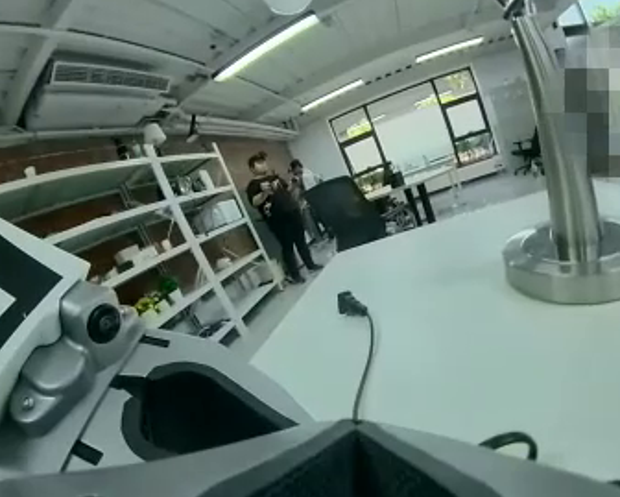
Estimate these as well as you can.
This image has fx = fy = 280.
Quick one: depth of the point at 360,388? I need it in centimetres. Approximately 18.9 cm.
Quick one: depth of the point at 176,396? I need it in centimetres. Approximately 12.5 cm.
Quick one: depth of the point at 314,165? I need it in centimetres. Approximately 519.7 cm.
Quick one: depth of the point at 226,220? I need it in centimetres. Approximately 323.6 cm.
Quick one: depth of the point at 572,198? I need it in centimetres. Approximately 17.2 cm.
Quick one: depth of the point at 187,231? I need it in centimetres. Approximately 267.2 cm.
